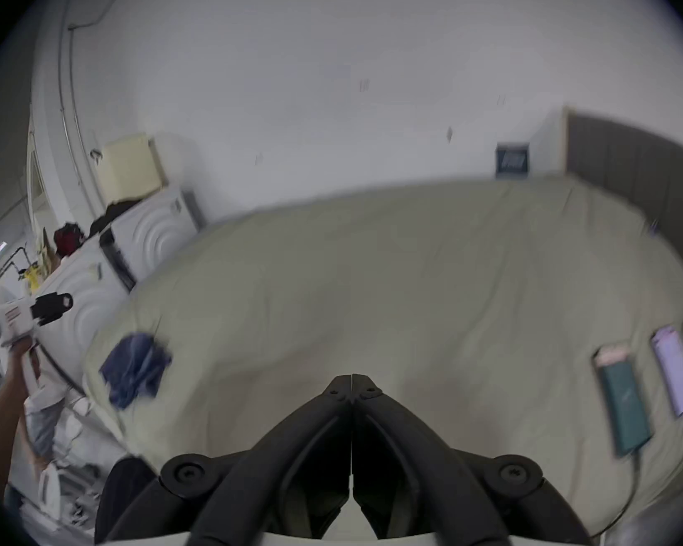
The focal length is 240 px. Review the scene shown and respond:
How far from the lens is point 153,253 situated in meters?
1.072

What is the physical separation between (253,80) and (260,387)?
1.324 m

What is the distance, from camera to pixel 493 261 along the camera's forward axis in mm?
406

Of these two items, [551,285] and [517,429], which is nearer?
[517,429]

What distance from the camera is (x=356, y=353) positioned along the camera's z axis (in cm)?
34.2

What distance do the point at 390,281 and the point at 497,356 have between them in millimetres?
240

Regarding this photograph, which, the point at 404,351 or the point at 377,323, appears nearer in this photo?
the point at 404,351

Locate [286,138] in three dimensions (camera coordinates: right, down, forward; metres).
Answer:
(-0.284, -0.685, 1.057)

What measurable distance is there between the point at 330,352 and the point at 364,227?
16.18 inches

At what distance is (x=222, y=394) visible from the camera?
1.077 ft

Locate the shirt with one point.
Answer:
(135, 366)

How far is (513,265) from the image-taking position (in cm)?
38.1

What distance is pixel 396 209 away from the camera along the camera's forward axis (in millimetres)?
723

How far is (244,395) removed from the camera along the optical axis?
1.053 feet

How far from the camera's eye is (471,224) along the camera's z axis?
1.749 ft

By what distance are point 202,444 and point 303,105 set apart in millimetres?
1257

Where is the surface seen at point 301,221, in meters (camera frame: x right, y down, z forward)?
(-0.148, -0.192, 0.859)

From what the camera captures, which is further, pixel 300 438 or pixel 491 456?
pixel 491 456
